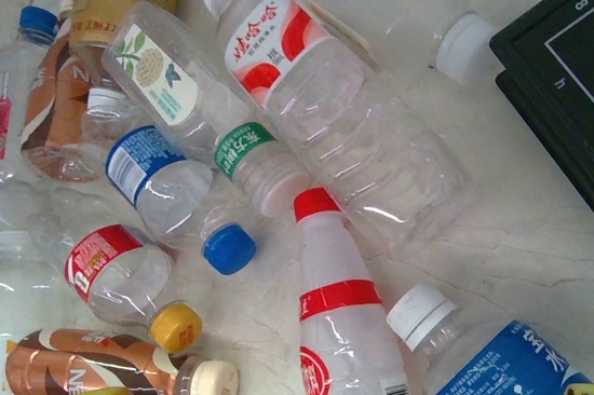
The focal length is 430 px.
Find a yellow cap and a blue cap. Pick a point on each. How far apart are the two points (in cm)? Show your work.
Yellow cap: at (176, 327), depth ≈ 26.6 cm
Blue cap: at (229, 249), depth ≈ 26.5 cm
Offset in the image plane ≈ 6.0 cm
Depth offset = 26.6 - 26.5 = 0.1 cm
Total distance = sqrt(offset in the image plane^2 + depth offset^2) = sqrt(6.0^2 + 0.1^2) = 6.0 cm
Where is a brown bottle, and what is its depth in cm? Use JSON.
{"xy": [56, 365], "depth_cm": 28.2}
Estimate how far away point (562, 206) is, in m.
0.22
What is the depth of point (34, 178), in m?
0.36
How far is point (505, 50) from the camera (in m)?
0.20
